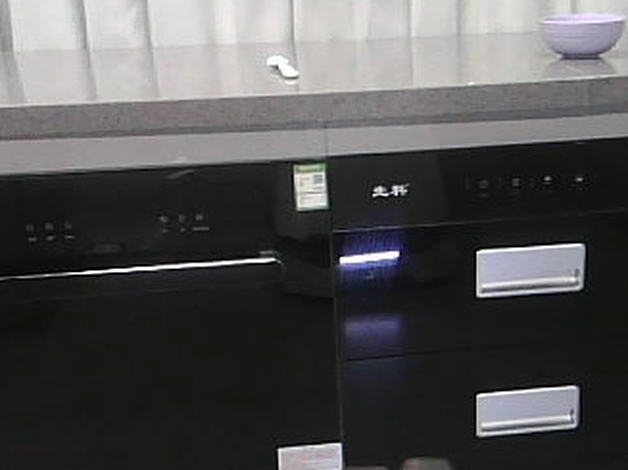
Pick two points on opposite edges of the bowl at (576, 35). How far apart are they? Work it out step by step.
Real size ~ 11.4 cm
Endpoints: (542, 35), (619, 35)
Size in pixels = 619 - 542 = 77 px
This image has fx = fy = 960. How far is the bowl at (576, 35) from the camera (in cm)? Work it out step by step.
Distance from the camera = focal length * real size / size in pixels = 960 * 11.4 / 77 = 142.1 cm
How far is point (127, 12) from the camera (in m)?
1.818
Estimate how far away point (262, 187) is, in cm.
131.8
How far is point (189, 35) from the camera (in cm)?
184.5
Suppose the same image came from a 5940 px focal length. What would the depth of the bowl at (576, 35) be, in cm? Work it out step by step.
Distance from the camera = focal length * real size / size in pixels = 5940 * 11.4 / 77 = 879.4 cm
